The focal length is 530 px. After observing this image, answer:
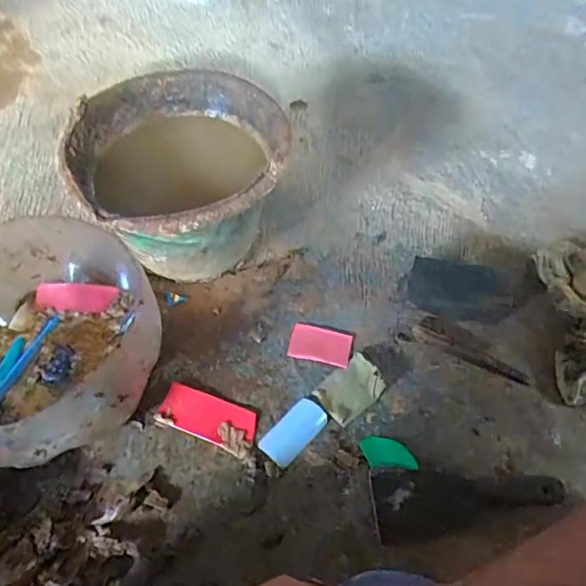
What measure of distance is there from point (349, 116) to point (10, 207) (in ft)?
1.902

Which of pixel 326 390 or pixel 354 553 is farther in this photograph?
pixel 326 390

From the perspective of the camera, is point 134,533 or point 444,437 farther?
point 444,437

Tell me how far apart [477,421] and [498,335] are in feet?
0.370

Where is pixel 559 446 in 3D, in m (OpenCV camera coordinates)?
(0.287, 0.165, 0.571)

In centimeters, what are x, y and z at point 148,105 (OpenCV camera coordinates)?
(-19.1, -24.8, 70.1)

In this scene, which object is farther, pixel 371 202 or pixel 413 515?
pixel 371 202

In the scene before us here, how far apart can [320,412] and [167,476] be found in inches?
6.80

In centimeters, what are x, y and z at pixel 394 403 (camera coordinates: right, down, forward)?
(11.3, 12.3, 59.1)

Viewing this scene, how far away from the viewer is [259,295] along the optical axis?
26.67 inches

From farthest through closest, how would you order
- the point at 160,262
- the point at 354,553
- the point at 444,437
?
the point at 160,262 → the point at 444,437 → the point at 354,553

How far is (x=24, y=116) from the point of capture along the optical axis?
0.873m

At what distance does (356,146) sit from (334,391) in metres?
0.445

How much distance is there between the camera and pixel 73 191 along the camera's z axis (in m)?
0.544

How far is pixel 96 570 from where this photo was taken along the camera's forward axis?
488 mm

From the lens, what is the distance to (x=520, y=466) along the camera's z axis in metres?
0.555

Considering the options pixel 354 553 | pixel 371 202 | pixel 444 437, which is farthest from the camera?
pixel 371 202

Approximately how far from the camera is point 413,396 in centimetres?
59.5

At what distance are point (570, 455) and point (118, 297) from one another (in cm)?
54.1

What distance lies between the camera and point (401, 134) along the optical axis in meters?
0.962

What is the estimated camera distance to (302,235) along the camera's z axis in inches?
29.19

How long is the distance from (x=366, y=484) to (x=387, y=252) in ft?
1.029

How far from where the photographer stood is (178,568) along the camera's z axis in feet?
1.625
